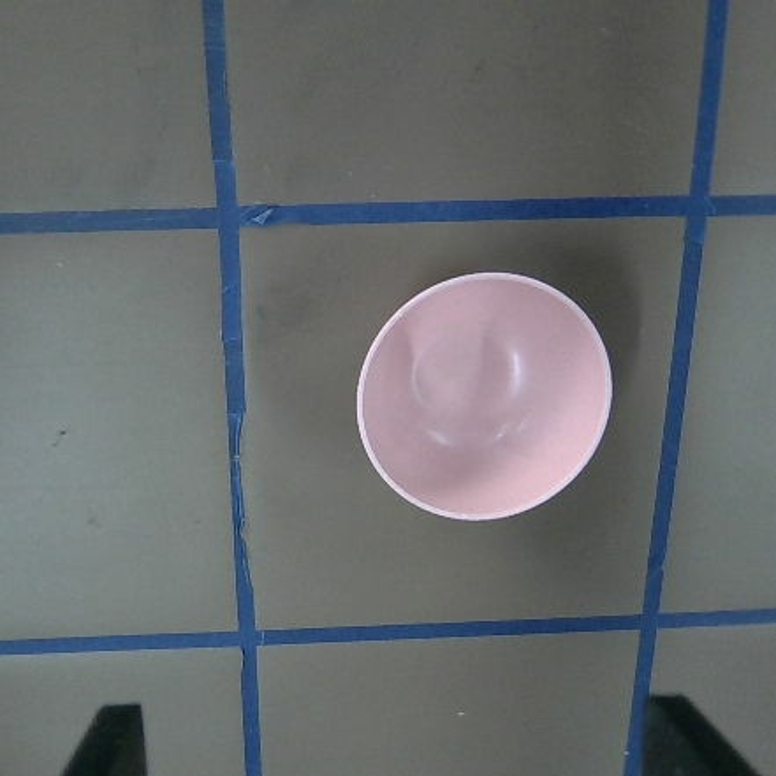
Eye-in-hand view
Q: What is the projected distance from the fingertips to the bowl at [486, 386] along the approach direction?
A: around 275 millimetres
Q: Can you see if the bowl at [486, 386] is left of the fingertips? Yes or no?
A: no
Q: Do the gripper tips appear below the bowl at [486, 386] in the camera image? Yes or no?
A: yes
